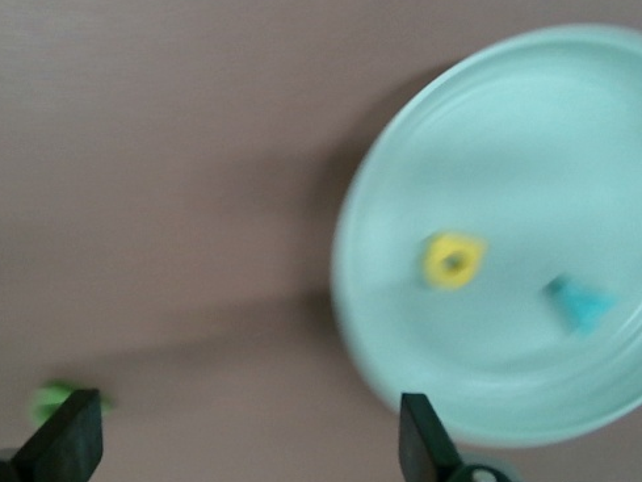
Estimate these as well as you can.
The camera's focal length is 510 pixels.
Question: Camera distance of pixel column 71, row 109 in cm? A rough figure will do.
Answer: 22 cm.

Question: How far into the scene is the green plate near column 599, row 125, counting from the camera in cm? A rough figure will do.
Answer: 25 cm.

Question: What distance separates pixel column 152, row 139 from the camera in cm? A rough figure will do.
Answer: 23 cm.

